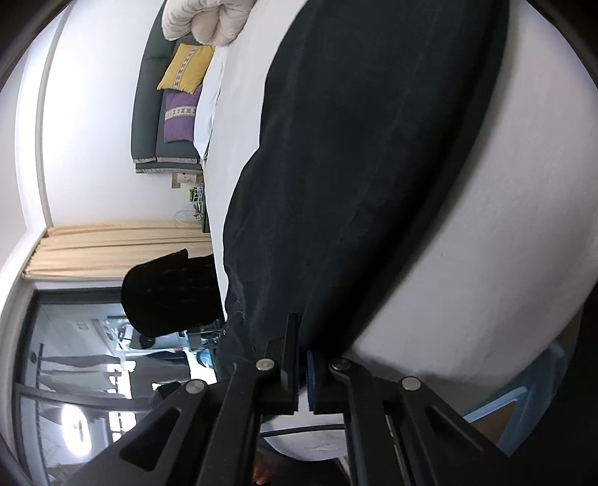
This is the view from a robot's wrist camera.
depth reading for the spot at 196,170	6.1 feet
measured depth of the spot at 179,114	4.1 feet
nearer to lens (the spot at 148,112 / the spot at 216,73)	the spot at 216,73
depth of the spot at 160,218	6.9 feet
the spot at 153,104 depth value	4.3 feet
real distance the spot at 196,170 to the spot at 179,114	2.1 feet
the spot at 179,211 camera depth	7.0 feet
